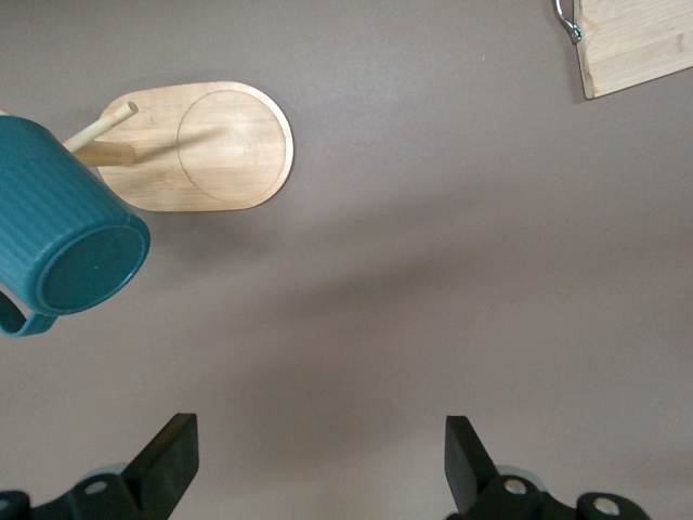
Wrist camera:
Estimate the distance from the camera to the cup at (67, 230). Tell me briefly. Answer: Maybe 8.8 inches.
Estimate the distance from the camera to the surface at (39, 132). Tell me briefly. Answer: Maybe 9.8 inches.
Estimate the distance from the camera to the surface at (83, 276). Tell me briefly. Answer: Maybe 9.8 inches.
